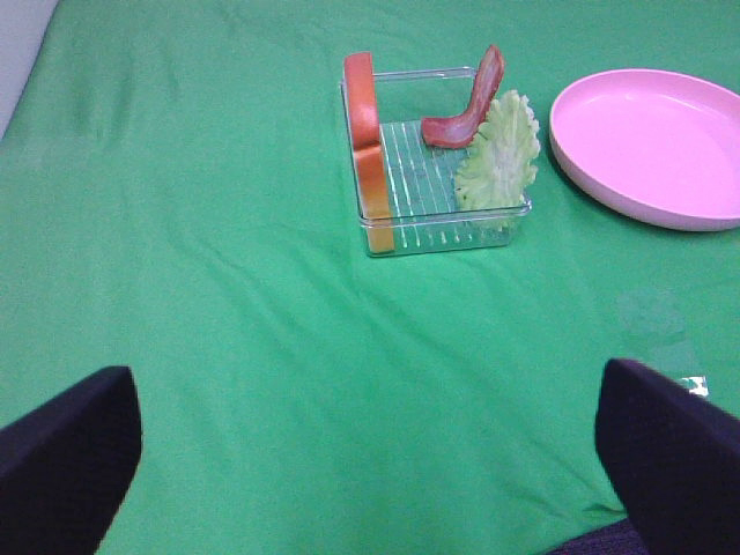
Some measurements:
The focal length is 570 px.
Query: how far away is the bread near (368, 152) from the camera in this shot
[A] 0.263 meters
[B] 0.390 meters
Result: B
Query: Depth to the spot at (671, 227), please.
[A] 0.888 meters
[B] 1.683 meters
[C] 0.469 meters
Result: C
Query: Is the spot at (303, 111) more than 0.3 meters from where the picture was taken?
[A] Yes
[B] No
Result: A
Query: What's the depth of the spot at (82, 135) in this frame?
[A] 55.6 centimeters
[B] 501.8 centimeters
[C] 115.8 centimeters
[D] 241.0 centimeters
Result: A
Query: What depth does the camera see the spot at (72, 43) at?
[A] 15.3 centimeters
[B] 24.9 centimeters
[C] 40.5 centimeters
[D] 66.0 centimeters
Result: D
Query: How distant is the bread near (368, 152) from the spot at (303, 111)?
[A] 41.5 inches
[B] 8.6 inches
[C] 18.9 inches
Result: B
